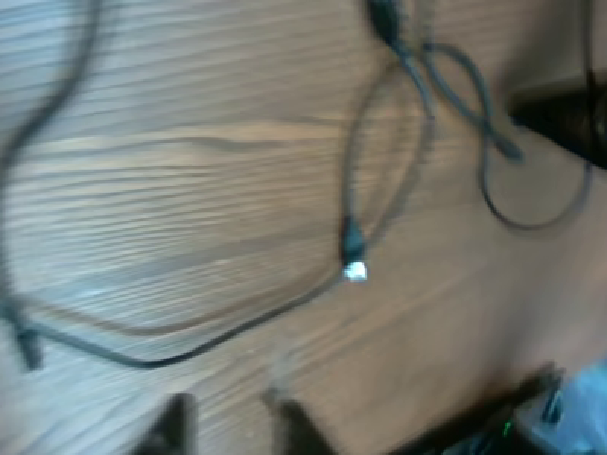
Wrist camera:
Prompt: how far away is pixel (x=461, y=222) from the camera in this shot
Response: The camera is 17.1 inches from pixel (x=461, y=222).

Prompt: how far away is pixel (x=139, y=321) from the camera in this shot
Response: The camera is 10.9 inches from pixel (x=139, y=321).

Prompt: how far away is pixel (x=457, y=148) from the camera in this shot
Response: The camera is 15.3 inches from pixel (x=457, y=148).

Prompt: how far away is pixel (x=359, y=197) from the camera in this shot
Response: The camera is 13.7 inches from pixel (x=359, y=197).

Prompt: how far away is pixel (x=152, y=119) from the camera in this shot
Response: The camera is 9.3 inches from pixel (x=152, y=119).

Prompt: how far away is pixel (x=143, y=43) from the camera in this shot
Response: The camera is 8.7 inches from pixel (x=143, y=43).

